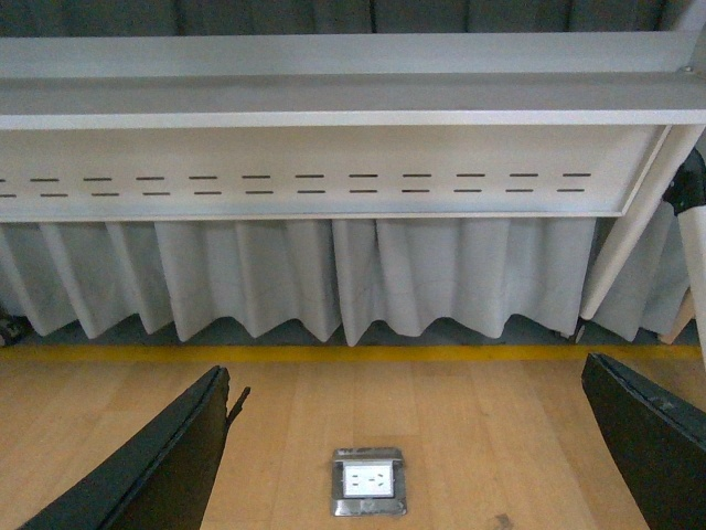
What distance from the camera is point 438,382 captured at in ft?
2.924

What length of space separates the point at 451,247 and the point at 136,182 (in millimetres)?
577

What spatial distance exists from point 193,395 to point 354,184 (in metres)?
0.673

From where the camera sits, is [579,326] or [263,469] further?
[579,326]

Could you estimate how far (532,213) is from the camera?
0.762 meters

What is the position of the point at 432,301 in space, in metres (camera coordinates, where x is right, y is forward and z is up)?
(0.163, 0.904, -0.065)

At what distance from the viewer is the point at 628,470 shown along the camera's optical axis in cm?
8.6

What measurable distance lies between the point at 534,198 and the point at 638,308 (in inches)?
13.12

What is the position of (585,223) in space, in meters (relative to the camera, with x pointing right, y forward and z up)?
(0.416, 0.784, 0.084)

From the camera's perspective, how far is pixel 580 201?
75.2 cm

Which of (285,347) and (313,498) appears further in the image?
(285,347)

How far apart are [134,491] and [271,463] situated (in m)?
0.745

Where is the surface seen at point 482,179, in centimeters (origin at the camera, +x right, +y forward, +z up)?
(21.7, 73.7, 15.3)

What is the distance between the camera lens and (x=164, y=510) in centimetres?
7.2

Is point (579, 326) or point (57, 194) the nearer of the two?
point (57, 194)

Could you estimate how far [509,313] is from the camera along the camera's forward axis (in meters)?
0.901

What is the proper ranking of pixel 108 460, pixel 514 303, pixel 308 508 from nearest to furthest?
pixel 108 460, pixel 308 508, pixel 514 303

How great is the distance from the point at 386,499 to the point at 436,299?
0.389 meters

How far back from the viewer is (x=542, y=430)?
31.11 inches

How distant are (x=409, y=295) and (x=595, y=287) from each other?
35.8 centimetres

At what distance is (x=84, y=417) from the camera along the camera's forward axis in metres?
0.826

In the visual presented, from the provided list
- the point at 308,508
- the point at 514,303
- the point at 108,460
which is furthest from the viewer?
the point at 514,303

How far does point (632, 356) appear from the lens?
0.918 m
